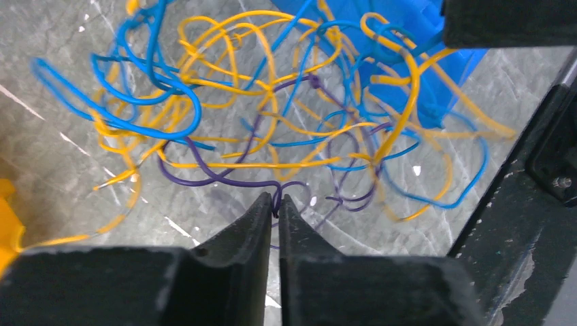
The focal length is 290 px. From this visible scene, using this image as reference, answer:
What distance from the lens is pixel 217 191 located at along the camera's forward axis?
23.5 cm

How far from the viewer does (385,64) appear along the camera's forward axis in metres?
0.215

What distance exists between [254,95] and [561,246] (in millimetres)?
347

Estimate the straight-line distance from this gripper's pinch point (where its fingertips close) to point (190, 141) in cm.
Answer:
11.0

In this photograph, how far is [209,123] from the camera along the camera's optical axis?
0.238 metres

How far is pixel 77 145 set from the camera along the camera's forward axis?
21.6cm

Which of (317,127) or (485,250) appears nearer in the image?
(317,127)

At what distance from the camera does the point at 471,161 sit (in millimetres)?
291

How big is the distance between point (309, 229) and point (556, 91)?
383 mm

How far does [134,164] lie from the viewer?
223 millimetres

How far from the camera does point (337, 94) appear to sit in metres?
0.266

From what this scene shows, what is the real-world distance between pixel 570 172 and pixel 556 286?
118 mm

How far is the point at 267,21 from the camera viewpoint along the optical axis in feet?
0.844

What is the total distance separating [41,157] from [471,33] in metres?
0.264

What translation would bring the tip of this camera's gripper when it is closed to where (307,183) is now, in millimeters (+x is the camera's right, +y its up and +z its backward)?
(23, 1, -102)

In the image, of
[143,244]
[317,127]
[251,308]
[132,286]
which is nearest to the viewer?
[132,286]

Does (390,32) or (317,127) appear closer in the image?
(390,32)

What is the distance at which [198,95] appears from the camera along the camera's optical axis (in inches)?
9.40

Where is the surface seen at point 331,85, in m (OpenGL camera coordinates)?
(0.040, 0.072, -0.265)

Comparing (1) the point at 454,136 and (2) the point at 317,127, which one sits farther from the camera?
(1) the point at 454,136

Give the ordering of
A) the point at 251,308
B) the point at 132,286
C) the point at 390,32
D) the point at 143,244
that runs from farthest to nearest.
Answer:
the point at 143,244 > the point at 390,32 > the point at 251,308 > the point at 132,286

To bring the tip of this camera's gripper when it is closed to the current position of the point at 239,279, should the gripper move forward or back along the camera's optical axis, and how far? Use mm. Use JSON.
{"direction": "back", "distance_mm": 104}

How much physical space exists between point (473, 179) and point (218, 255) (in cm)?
29.7

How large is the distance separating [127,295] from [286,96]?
9.28 inches

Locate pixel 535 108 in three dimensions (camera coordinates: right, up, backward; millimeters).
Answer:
(269, 62, -316)

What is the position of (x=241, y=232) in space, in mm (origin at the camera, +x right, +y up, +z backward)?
(-15, -21, -93)

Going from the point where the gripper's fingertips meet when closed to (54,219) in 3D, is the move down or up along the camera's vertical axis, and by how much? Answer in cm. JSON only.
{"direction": "down", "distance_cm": 2.2}
